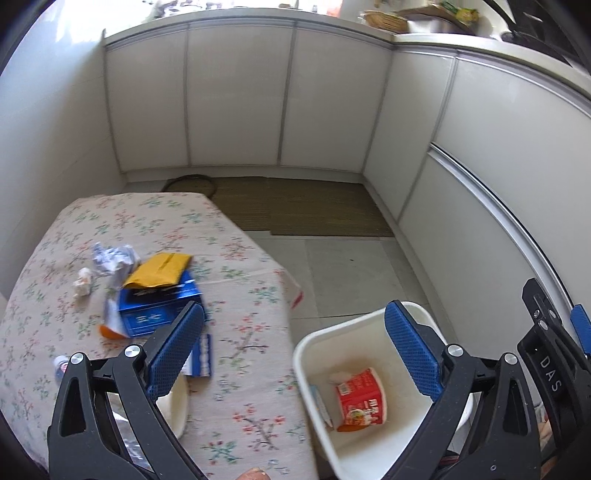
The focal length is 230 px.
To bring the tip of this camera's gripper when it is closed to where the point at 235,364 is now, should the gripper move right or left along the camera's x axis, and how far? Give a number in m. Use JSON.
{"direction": "left", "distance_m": 0.067}

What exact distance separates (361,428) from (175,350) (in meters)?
0.485

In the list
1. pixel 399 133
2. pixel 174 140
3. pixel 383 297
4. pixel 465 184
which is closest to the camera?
pixel 465 184

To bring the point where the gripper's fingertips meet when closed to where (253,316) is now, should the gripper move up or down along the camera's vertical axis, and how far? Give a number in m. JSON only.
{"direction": "down", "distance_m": 0.061}

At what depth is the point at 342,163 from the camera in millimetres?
988

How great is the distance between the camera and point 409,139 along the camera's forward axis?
0.642m

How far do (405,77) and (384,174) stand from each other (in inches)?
16.00

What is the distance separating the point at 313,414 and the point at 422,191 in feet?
2.155

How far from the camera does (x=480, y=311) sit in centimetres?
37.5

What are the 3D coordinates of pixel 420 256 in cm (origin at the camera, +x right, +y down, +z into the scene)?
(38.7, 4.5, 62.6)

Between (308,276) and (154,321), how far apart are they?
497 mm

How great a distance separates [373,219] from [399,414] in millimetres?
732

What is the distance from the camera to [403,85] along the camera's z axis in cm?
61.1

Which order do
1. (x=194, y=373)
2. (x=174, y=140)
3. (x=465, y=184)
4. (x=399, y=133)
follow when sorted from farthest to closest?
(x=174, y=140)
(x=399, y=133)
(x=465, y=184)
(x=194, y=373)

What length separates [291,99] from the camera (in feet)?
2.485

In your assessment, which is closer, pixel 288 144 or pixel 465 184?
pixel 465 184

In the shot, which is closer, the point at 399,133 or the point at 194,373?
the point at 194,373

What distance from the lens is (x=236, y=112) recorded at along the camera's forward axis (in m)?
0.768

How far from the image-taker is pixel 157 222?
36.9 centimetres

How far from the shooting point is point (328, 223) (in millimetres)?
845

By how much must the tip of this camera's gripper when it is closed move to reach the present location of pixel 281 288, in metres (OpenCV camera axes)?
(-0.020, 0.033, 0.193)

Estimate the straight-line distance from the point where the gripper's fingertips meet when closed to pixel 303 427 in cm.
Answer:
17.1

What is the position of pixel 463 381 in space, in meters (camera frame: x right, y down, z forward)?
(0.053, 0.044, 0.046)

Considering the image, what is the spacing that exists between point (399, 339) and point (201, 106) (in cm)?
94.8

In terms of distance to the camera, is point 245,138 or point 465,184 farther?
point 245,138

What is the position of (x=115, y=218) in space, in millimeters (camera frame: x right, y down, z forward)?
(-362, -47, 353)

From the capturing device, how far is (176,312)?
0.225 meters
